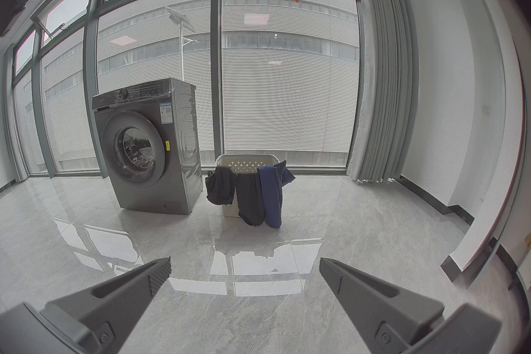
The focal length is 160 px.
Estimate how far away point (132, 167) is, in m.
0.92
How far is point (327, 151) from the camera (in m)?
1.63
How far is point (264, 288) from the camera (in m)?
0.58
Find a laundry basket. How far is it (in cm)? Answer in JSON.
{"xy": [242, 163], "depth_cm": 110.7}
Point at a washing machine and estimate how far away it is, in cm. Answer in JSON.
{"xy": [147, 127], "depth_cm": 75.2}
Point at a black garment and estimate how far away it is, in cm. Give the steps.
Position in the image: (248, 186)
Edge pixels: (245, 173), (253, 225)
Apparent size = √((253 − 245)² + (225 − 173)²) = 53 px
True size ≈ 30.6 cm
Distance = focal length × true size / apparent size = 160 × 30.6 / 53 = 92.4 cm
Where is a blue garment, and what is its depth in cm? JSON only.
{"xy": [275, 176], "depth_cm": 83.9}
